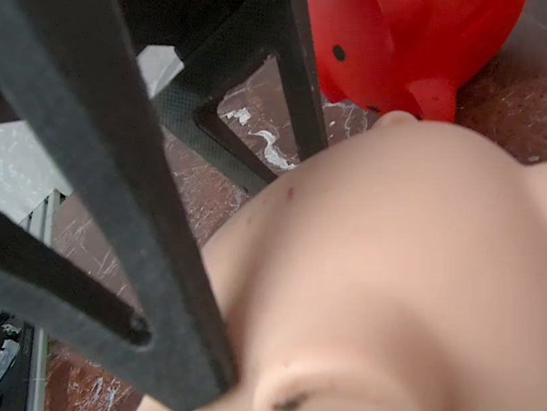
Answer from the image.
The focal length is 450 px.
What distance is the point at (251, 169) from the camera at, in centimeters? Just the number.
16.4
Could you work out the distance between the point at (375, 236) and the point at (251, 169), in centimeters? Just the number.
9.4
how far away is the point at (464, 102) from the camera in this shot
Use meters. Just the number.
0.238
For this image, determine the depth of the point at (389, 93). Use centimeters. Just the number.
21.7
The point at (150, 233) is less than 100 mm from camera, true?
yes
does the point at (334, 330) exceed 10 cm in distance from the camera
no
